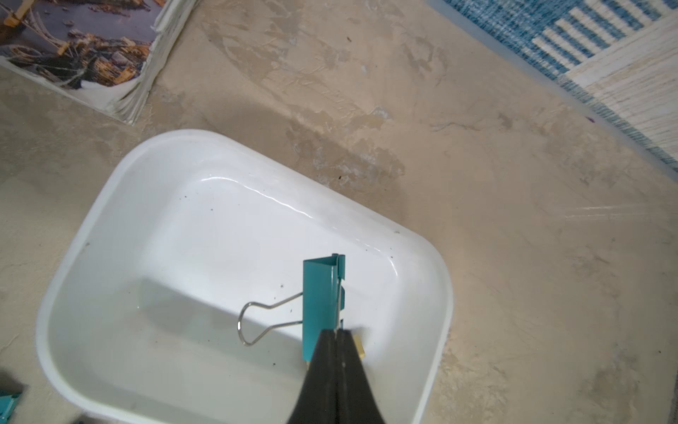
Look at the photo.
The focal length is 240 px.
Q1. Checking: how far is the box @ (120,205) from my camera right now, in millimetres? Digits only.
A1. 151

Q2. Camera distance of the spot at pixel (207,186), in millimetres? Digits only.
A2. 211

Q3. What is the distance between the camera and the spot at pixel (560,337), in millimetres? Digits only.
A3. 288

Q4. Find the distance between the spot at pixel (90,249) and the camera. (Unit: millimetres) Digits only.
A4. 141

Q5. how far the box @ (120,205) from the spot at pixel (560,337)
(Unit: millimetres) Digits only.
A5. 455

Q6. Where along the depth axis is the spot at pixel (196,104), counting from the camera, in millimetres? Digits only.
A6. 219

